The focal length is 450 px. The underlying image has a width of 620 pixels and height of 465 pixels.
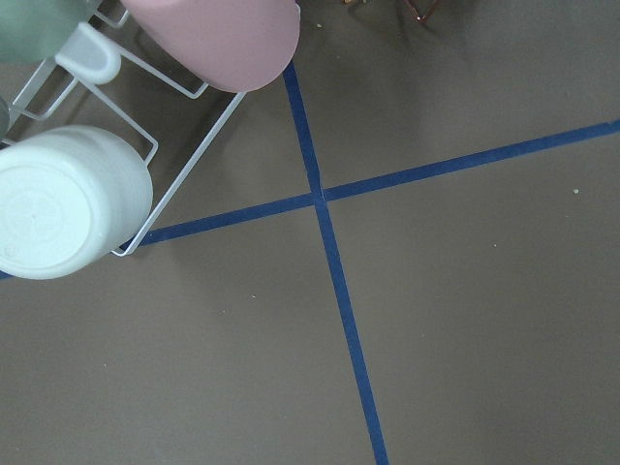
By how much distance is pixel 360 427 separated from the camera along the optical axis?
0.36m

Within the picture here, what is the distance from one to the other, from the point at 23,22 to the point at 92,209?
124 mm

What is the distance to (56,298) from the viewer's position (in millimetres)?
345

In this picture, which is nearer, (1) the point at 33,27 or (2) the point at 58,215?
(2) the point at 58,215

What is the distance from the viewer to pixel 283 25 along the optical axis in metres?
0.25

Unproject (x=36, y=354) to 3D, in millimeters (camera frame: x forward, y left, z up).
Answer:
(347, 212, -92)

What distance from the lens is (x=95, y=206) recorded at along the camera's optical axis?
0.19 m

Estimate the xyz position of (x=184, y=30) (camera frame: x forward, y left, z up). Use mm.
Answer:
(203, 57, 92)

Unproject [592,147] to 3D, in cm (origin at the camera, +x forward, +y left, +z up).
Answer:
(35.0, -21.9, 6.8)

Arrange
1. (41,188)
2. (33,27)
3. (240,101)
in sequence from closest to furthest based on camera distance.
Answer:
(41,188), (33,27), (240,101)

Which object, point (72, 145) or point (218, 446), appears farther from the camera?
point (218, 446)

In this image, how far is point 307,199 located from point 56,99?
0.20 metres

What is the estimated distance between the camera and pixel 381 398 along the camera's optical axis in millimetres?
356

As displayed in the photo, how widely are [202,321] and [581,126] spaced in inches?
13.00

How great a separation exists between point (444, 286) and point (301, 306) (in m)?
0.11

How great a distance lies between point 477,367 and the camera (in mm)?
357

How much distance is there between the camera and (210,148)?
342 mm

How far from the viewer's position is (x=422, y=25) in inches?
13.45

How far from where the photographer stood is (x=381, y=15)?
340mm

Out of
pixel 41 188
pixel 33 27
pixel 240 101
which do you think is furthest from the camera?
pixel 240 101

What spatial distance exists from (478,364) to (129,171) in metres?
0.29

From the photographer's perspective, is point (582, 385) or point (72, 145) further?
point (582, 385)

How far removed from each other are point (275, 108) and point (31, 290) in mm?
233
